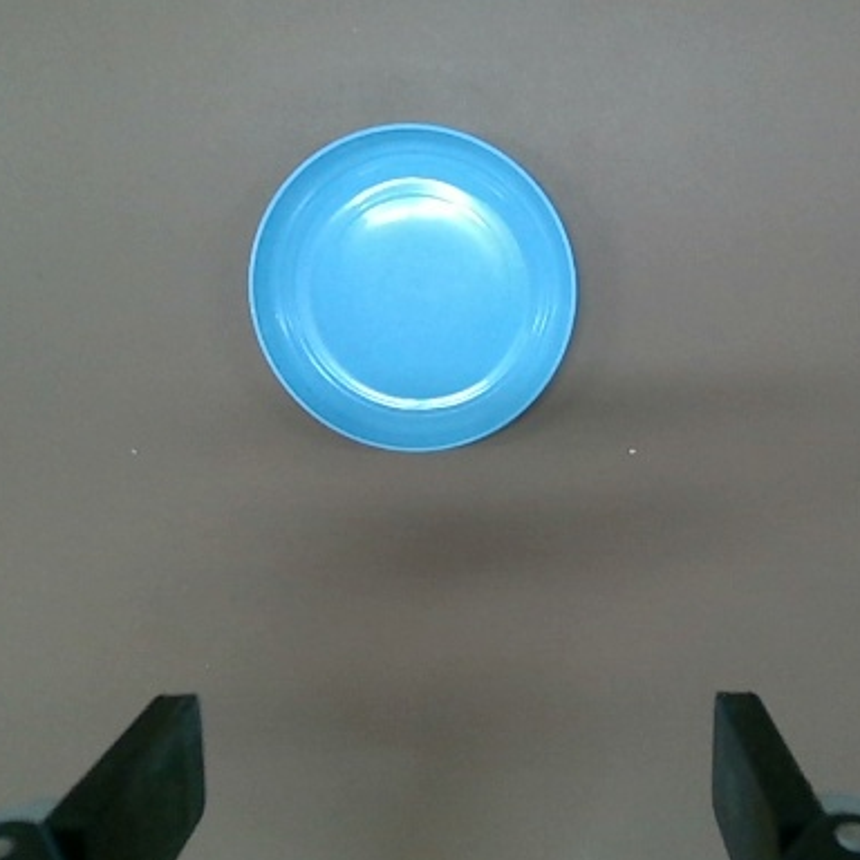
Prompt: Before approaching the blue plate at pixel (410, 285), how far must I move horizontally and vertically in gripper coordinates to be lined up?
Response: left: 5.5 cm / up: 9.0 cm

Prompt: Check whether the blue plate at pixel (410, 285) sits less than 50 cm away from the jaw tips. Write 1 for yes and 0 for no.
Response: 1

